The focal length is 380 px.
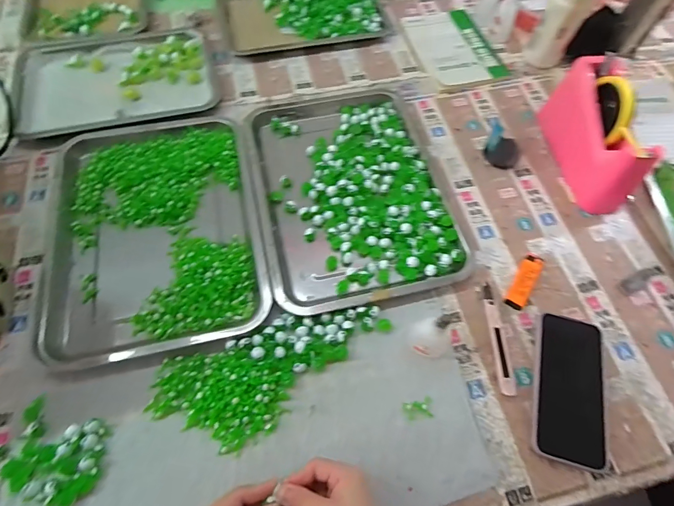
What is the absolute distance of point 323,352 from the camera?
44.0 centimetres

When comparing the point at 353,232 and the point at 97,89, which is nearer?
the point at 353,232

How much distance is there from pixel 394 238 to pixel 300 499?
316 mm

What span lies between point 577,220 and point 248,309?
0.48 meters

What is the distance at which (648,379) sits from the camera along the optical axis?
0.45 metres

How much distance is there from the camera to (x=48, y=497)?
36.9 centimetres

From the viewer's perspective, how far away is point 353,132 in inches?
23.70

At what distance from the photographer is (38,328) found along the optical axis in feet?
1.39

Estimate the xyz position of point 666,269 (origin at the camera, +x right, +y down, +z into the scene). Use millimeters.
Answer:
(441, 22, 511)

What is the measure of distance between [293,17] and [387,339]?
24.84 inches

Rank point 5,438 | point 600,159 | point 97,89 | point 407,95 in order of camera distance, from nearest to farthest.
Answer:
1. point 5,438
2. point 600,159
3. point 407,95
4. point 97,89

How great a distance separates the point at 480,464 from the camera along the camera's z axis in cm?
40.0

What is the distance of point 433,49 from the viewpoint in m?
0.71

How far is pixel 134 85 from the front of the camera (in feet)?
2.09

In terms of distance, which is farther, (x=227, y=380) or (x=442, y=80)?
(x=442, y=80)

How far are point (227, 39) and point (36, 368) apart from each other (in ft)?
1.96

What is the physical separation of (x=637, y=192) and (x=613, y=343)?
0.789 feet

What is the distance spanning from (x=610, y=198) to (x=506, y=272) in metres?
0.18

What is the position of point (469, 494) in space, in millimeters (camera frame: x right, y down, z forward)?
(134, 245, 388)

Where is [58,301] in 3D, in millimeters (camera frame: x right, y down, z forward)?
(-329, 57, 450)

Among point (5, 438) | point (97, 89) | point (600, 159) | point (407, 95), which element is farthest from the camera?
point (97, 89)

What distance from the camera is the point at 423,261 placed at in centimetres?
49.7

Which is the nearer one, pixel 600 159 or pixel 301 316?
pixel 301 316
